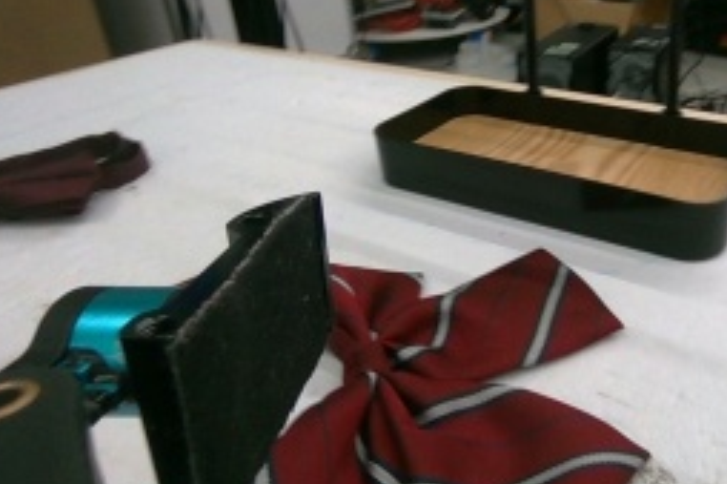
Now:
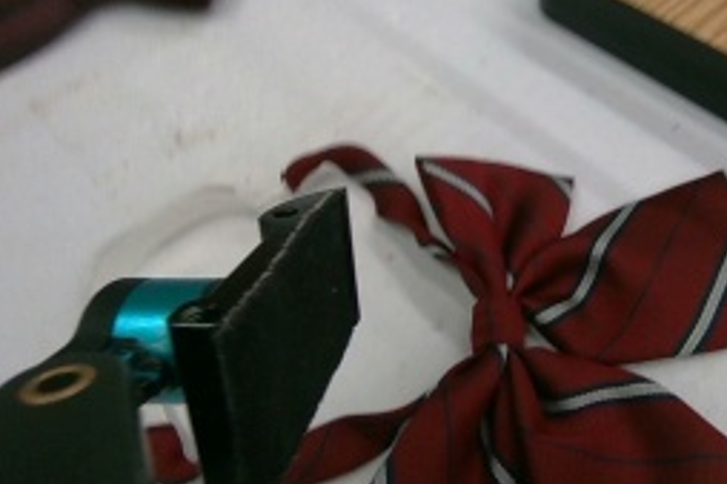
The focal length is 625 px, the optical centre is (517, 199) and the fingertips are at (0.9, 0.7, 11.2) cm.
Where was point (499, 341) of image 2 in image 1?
[368, 370]
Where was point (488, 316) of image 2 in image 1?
[356, 357]
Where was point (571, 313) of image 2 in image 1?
[430, 353]
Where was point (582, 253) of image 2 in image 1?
[433, 309]
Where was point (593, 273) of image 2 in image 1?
[446, 324]
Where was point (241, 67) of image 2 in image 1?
[114, 250]
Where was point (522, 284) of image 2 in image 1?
[385, 335]
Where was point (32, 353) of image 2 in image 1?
out of view
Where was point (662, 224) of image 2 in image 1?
[497, 282]
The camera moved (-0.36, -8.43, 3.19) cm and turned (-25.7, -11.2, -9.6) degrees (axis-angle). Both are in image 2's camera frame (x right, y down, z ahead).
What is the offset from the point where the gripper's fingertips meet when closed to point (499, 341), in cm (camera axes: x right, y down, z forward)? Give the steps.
In image 1: (368, 370)
Lens distortion: small
Corrected for the turn = (368, 370) rotated by (25.7, 11.2, 9.6) degrees = (493, 68)
Shift in y = 68 - 341 = -273 px
Pixels from centre = 68 - 199 = -131 px
Depth = (focal length * move down - pixels from centre * move ahead) / shift = (625 * (-8.43) - (-131) * 3.19) / (-273) = (-5268.75 - (-417.89)) / (-273) = -4850.86 / (-273) = 17.8 cm
Right of the camera = (x - centre x) * depth / focal length = (499 - 517) * 17.8 / 625 = -0.5 cm
Down from the camera = (y - centre y) * depth / focal length = (341 - 199) * 17.8 / 625 = 4.0 cm
Offset = (right, down, depth) - fingertips = (-0.5, 4.0, 17.8) - (0.9, 0.7, 11.2) = (-1.4, 3.3, 6.6) cm
If I closed now, would that point be between the fingertips? no
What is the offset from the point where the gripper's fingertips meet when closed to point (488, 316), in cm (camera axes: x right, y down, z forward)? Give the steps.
In image 1: (356, 357)
Lens distortion: small
Corrected for the turn = (356, 357) rotated by (25.7, 11.2, 9.6) degrees = (484, 54)
Shift in y = 54 - 316 = -262 px
Pixels from centre = 54 - 199 = -145 px
Depth = (focal length * move down - pixels from centre * move ahead) / shift = (625 * (-8.43) - (-145) * 3.19) / (-262) = (-5268.75 - (-462.55)) / (-262) = -4806.2 / (-262) = 18.3 cm
Right of the camera = (x - centre x) * depth / focal length = (488 - 517) * 18.3 / 625 = -0.8 cm
Down from the camera = (y - centre y) * depth / focal length = (316 - 199) * 18.3 / 625 = 3.4 cm
Offset = (right, down, depth) - fingertips = (-0.8, 3.4, 18.3) - (0.9, 0.7, 11.2) = (-1.7, 2.7, 7.1) cm
If I closed now, would that point be between the fingertips? no
